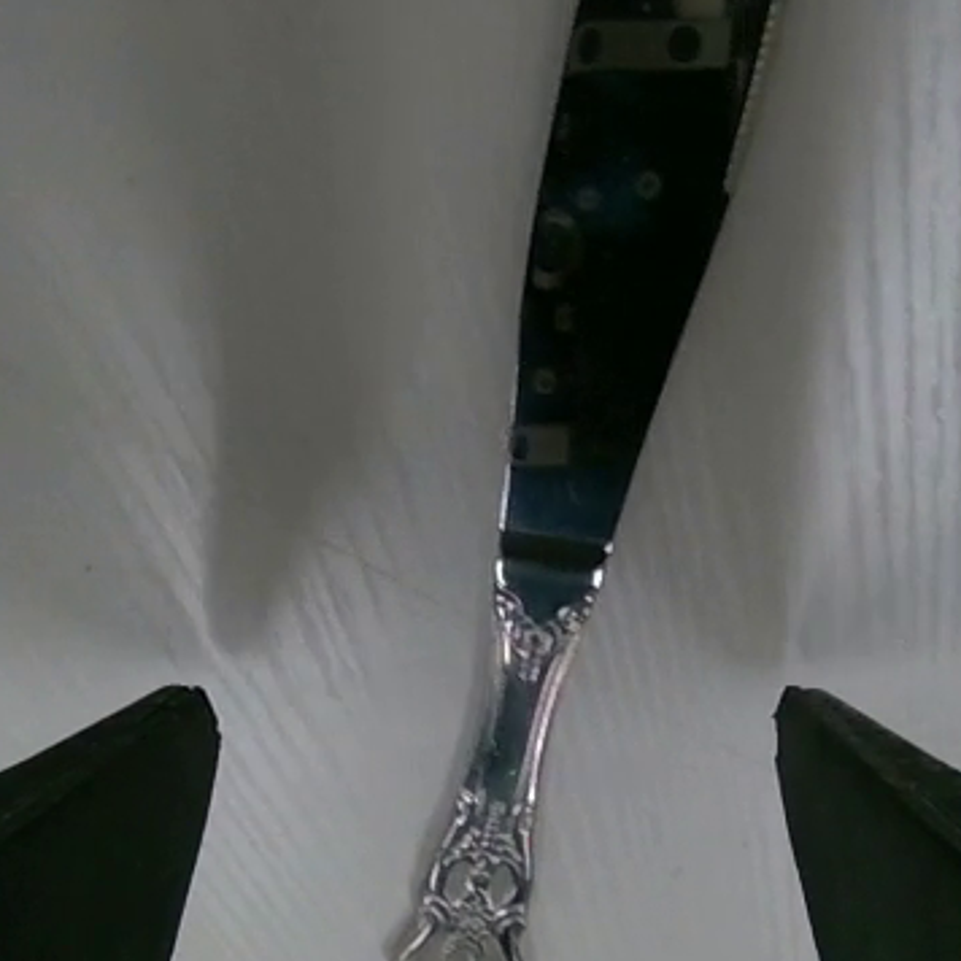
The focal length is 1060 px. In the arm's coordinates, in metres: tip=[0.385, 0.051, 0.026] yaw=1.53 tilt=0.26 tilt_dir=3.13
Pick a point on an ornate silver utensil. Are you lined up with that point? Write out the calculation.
Ornate silver utensil: pixel (522, 700)
Going straight down, the gripper lands at: (494, 676)
Error right in the picture: about 0.003 m
Error up in the picture: about -0.004 m
Picture right, in the arm's axes = (cos(yaw), sin(yaw)) = (cos(1.53), sin(1.53)) = (0.041, 0.999)
Picture up, in the arm's axes = (-sin(yaw), cos(yaw)) = (-0.999, 0.041)
Move = error right * picture right + error up * picture up = 0.003 * (0.041, 0.999) + (-0.004) * (-0.999, 0.041) = (0.004, 0.003) m
Goal = tip + move = (0.385, 0.051) + (0.004, 0.003) = (0.389, 0.054) m
Length of the move = sqrt(0.004^2 + 0.003^2) = 0.005 m
Lined up (within 0.02 m)? 0.005 < 0.02, so yes
